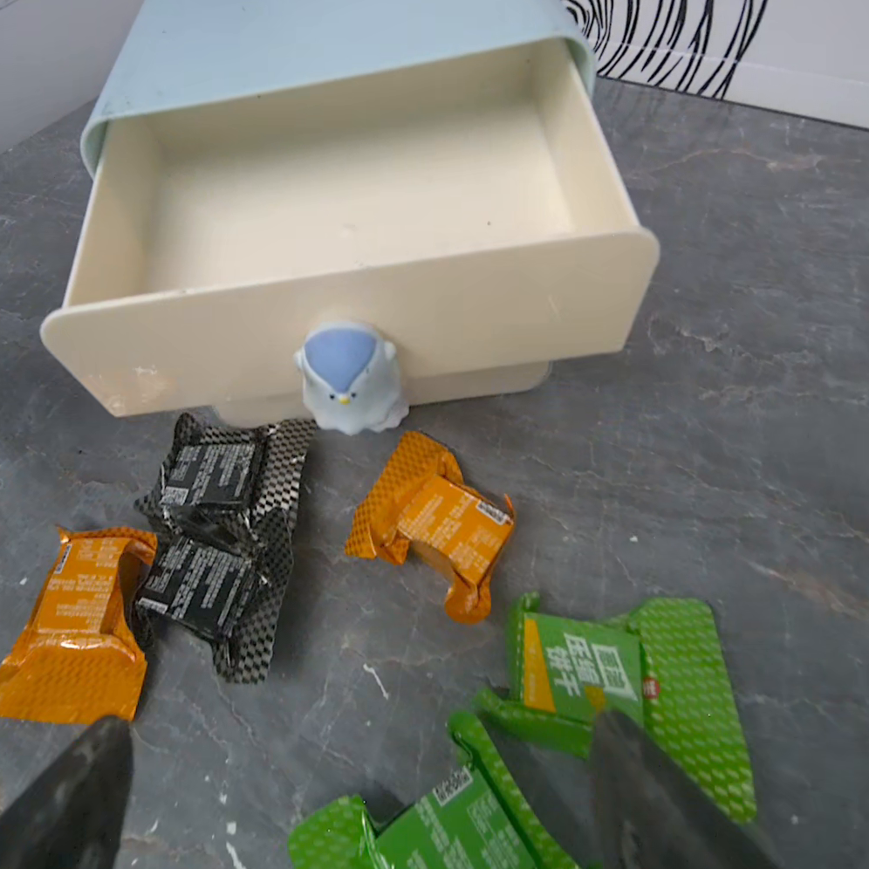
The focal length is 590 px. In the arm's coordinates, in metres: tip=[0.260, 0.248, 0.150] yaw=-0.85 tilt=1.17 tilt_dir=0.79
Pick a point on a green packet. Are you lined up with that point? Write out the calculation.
Green packet: pixel (448, 856)
Where the gripper would land if it went straight down: (429, 830)
Error right in the image: about 0.005 m
Error up in the image: about -0.007 m
Image right, in the arm's axes = (cos(yaw), sin(yaw)) = (cos(-0.85), sin(-0.85)) = (0.660, -0.751)
Image up, in the arm's axes = (-sin(yaw), cos(yaw)) = (0.751, 0.660)
Move = error right * image right + error up * image up = 0.005 * (0.660, -0.751) + (-0.007) * (0.751, 0.660) = (-0.002, -0.008) m
Target = tip + move = (0.260, 0.248) + (-0.002, -0.008) = (0.258, 0.240) m
Distance to move = sqrt((-0.002)^2 + (-0.008)^2) = 0.008 m
Lined up (within 0.02 m)? 0.008 < 0.02, so yes
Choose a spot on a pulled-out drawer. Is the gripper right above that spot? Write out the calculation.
Pulled-out drawer: pixel (359, 311)
Where the gripper would land if it went straight down: (429, 830)
Error right in the image: about -0.003 m
Error up in the image: about 0.098 m
Image right, in the arm's axes = (cos(yaw), sin(yaw)) = (cos(-0.85), sin(-0.85)) = (0.660, -0.751)
Image up, in the arm's axes = (-sin(yaw), cos(yaw)) = (0.751, 0.660)
Move = error right * image right + error up * image up = -0.003 * (0.660, -0.751) + 0.098 * (0.751, 0.660) = (0.072, 0.067) m
Target = tip + move = (0.260, 0.248) + (0.072, 0.067) = (0.332, 0.315) m
Distance to move = sqrt(0.072^2 + 0.067^2) = 0.098 m
Lined up (within 0.02 m)? 0.098 >= 0.02, so no
